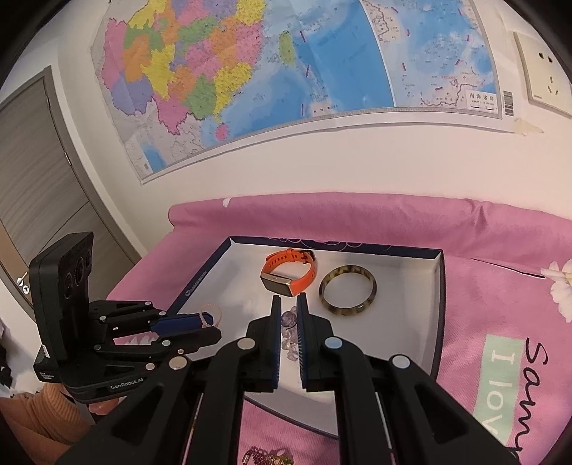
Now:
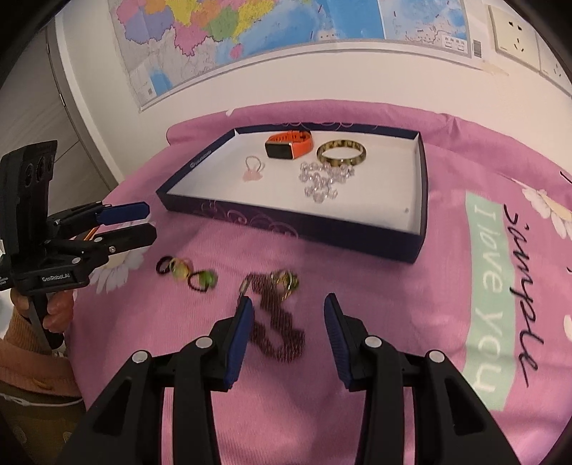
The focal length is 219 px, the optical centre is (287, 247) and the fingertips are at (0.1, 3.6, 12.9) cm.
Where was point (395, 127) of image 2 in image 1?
[412, 246]
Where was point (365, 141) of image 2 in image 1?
[376, 264]
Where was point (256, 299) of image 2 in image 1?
out of view
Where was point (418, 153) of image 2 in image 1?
[438, 282]
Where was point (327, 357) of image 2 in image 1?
out of view
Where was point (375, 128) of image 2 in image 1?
[388, 249]
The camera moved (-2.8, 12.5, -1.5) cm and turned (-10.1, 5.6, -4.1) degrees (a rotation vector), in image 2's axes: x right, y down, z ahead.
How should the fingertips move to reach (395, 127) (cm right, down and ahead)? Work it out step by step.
Same point in image 1: (412, 246)
Lens distortion: too large to triangulate
Depth ≈ 22.4 cm
Right of the camera ≈ 13.8 cm
Down from the camera ≈ -15.3 cm
From the fingertips = (right, down, depth) - fingertips = (13.8, -15.3, 22.4) - (0.1, 3.6, 12.9) = (13.7, -18.9, 9.5) cm
Would the fingertips close on that exact spot? no
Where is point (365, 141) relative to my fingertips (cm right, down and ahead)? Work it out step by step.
Same point in image 1: (376, 264)
Lens distortion: too large to triangulate
Depth ≈ 25.4 cm
Right of the camera ≈ 10.4 cm
Down from the camera ≈ -14.1 cm
From the fingertips = (right, down, depth) - fingertips = (10.4, -14.1, 25.4) - (0.1, 3.6, 12.9) = (10.3, -17.7, 12.5) cm
Would the fingertips close on that exact spot? no
